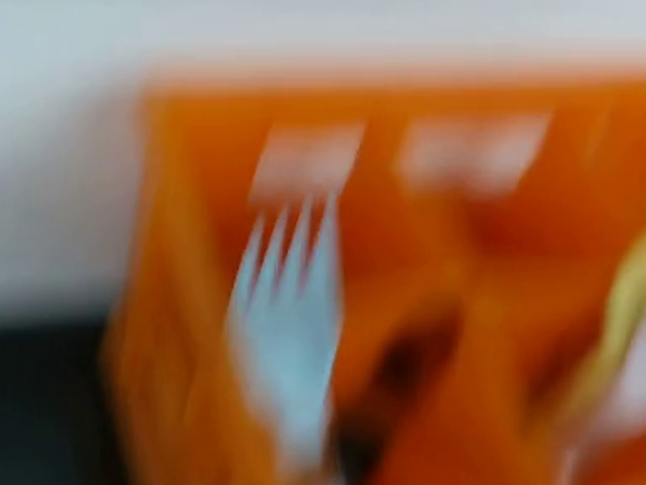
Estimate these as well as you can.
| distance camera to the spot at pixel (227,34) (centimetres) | 34.5 |
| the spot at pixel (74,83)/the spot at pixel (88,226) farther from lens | spot at pixel (88,226) |
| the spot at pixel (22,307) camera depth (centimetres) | 36.2 |
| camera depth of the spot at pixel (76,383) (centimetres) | 35.0 |
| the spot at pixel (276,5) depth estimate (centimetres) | 34.3 |
